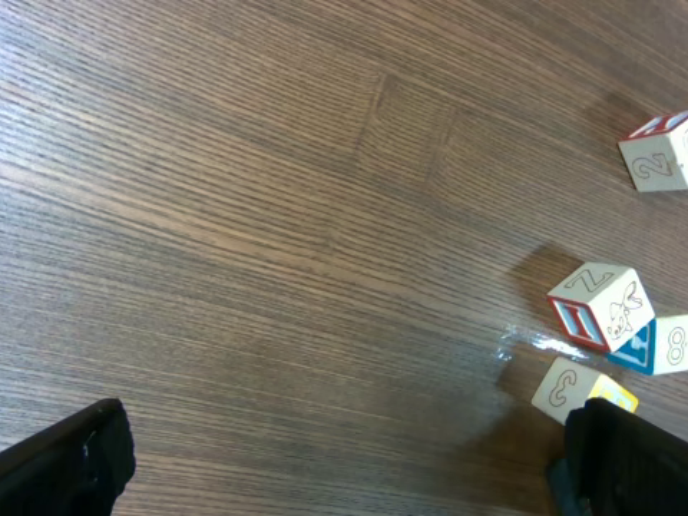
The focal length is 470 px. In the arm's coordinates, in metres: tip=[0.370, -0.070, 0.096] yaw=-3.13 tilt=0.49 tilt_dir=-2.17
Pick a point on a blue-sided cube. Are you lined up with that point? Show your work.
Blue-sided cube: at (634, 356)
Going straight down, the gripper lands at: (281, 322)
Gap right in the picture ≈ 0.173 m
Gap up in the picture ≈ -0.021 m
Picture right, in the arm's axes = (cos(yaw), sin(yaw)) = (cos(-3.13), sin(-3.13)) = (-1.000, -0.012)
Picture up, in the arm's axes = (-sin(yaw), cos(yaw)) = (0.012, -1.000)
Move = gap right × picture right + gap up × picture up = 0.173 × (-1.000, -0.012) + (-0.021) × (0.012, -1.000) = (-0.173, 0.019) m
New position = tip + move = (0.370, -0.070) + (-0.173, 0.019) = (0.197, -0.051) m
Distance to move = √((-0.173)² + 0.019²) = 0.174 m
Lined up (within 0.02 m)? 0.174 ≥ 0.02, so no
